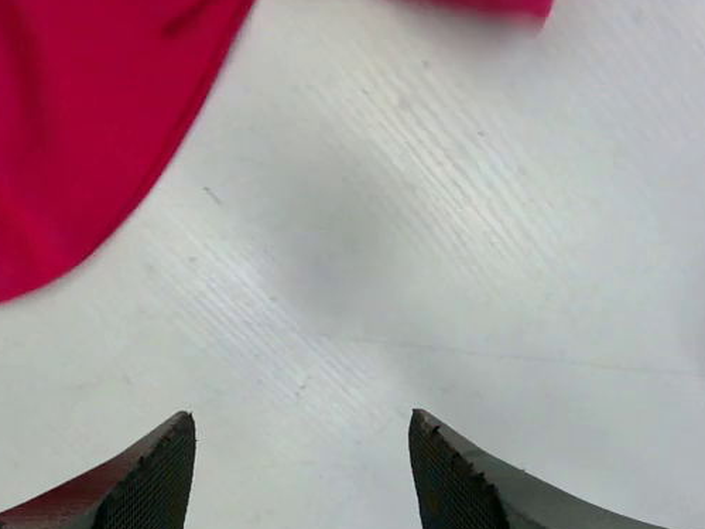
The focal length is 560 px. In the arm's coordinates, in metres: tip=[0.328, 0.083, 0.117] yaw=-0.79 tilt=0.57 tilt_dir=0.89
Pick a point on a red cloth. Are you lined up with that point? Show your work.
Red cloth: pixel (16, 120)
Spot straight below the gripper: (320, 310)
Offset right in the picture ≈ -0.122 m
Offset up in the picture ≈ 0.080 m
Picture right, in the arm's axes = (cos(yaw), sin(yaw)) = (cos(-0.79), sin(-0.79)) = (0.704, -0.710)
Picture up, in the arm's axes = (-sin(yaw), cos(yaw)) = (0.710, 0.704)
Move = offset right · picture right + offset up · picture up = -0.122 · (0.704, -0.710) + 0.080 · (0.710, 0.704) = (-0.029, 0.143) m
Target = tip + move = (0.328, 0.083) + (-0.029, 0.143) = (0.299, 0.226) m
Length of the move = √((-0.029)² + 0.143²) = 0.146 m
Lined up (within 0.02 m)? 0.146 ≥ 0.02, so no
